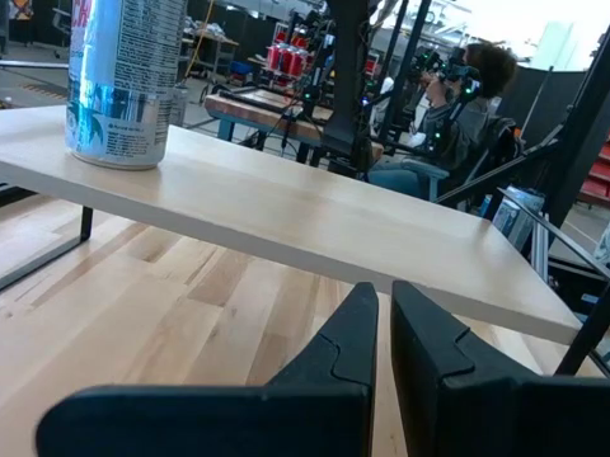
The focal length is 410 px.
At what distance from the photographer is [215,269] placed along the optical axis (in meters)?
0.477

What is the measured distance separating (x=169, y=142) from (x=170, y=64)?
0.103 m

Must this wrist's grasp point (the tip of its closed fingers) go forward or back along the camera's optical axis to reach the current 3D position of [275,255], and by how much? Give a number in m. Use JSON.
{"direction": "forward", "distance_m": 0.119}

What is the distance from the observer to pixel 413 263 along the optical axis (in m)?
0.245

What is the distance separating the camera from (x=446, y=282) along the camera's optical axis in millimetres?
229

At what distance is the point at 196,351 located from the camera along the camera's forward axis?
351 mm

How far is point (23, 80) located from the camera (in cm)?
449.3

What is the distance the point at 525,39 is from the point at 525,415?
496.2 cm

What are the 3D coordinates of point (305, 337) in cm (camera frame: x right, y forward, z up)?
(0.1, 39.9, -10.5)

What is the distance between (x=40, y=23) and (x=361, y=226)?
674.0 cm

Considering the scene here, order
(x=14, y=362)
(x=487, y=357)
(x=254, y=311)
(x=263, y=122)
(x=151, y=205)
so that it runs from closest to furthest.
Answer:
1. (x=487, y=357)
2. (x=151, y=205)
3. (x=14, y=362)
4. (x=254, y=311)
5. (x=263, y=122)

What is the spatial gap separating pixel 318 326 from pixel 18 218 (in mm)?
347

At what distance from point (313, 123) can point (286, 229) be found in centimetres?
166.1

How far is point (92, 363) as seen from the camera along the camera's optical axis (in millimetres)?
313

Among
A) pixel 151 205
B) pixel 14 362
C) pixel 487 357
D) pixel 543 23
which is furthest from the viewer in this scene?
pixel 543 23

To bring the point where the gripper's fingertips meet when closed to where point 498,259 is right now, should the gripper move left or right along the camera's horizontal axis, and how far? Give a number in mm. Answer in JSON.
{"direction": "right", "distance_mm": 123}

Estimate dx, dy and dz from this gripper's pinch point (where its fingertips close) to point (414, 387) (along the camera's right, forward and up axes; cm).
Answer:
(0.0, -3.4, -1.0)

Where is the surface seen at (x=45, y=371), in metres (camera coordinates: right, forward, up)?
(-0.178, 0.298, -0.099)

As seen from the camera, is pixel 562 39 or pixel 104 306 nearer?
pixel 104 306

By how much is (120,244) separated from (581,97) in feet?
2.381

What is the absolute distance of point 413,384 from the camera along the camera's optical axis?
7.5 cm

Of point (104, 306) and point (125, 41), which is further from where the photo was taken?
point (104, 306)

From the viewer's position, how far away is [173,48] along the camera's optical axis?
25.8 centimetres

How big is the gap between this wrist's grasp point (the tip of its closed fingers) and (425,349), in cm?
4.1

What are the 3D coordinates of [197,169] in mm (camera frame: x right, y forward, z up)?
(-77, 309, 43)

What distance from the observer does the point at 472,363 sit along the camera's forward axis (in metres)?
0.061
